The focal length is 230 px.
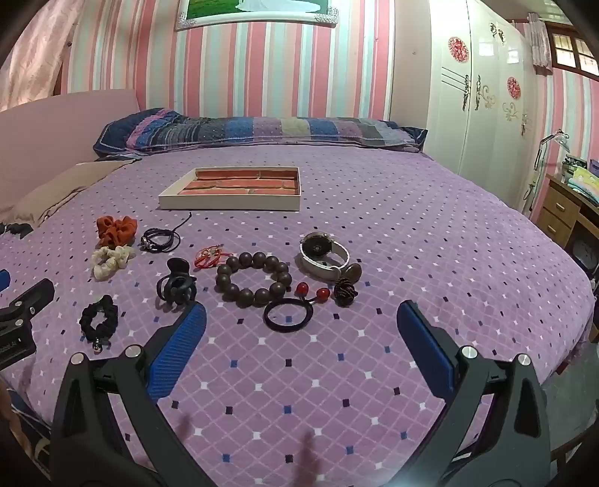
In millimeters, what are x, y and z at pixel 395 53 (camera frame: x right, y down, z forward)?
(859, -1634, 1420)

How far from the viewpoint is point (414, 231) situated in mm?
436

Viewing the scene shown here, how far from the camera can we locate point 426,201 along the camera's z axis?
0.597 metres

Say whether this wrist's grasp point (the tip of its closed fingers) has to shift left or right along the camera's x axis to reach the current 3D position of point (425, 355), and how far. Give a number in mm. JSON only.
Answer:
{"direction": "right", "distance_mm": 51}

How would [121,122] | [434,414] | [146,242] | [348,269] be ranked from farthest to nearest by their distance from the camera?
1. [121,122]
2. [146,242]
3. [348,269]
4. [434,414]

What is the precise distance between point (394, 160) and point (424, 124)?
61.8 centimetres

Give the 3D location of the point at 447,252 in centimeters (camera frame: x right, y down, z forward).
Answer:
(27.8, 2.6, 36.8)

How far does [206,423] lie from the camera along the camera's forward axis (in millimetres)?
145

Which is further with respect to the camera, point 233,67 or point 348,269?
point 233,67

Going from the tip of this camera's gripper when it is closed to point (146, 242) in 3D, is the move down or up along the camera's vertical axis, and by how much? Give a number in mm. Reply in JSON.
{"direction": "up", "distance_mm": 29}

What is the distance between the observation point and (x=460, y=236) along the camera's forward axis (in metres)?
0.421

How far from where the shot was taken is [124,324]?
21.0 centimetres

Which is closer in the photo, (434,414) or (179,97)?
(434,414)

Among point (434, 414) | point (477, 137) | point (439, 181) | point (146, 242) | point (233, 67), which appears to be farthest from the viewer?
point (233, 67)

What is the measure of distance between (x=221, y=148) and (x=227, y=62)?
1.011 metres

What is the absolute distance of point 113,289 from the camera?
246 millimetres

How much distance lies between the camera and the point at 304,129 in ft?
4.075

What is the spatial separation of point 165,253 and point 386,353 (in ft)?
1.128

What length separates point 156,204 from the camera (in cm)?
50.6

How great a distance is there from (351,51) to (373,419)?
2214 mm

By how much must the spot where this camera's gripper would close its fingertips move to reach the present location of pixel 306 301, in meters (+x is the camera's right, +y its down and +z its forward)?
(0.008, 0.036, 0.134)

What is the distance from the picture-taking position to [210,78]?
1482 millimetres

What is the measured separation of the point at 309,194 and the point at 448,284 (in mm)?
394

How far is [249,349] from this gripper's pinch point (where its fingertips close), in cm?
12.5

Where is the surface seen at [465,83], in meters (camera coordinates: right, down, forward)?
(1.235, -1.151, 1.079)

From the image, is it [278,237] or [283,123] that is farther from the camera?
[283,123]

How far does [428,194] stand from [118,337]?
0.819 m
